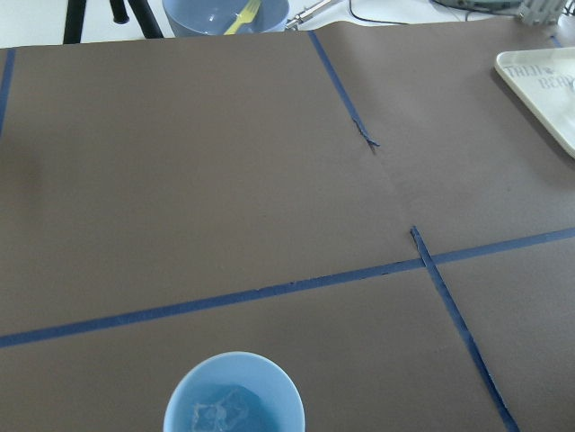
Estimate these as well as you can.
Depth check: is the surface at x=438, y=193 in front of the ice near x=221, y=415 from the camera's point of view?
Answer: no
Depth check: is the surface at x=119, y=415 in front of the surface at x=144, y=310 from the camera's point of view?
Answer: yes
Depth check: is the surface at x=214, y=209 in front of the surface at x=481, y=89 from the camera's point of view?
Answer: yes
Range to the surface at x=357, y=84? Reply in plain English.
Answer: The photo places the surface at x=357, y=84 at a depth of 21.6 inches.
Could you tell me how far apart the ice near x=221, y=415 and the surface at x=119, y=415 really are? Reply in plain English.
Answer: The distance from the ice near x=221, y=415 to the surface at x=119, y=415 is 3.2 inches.
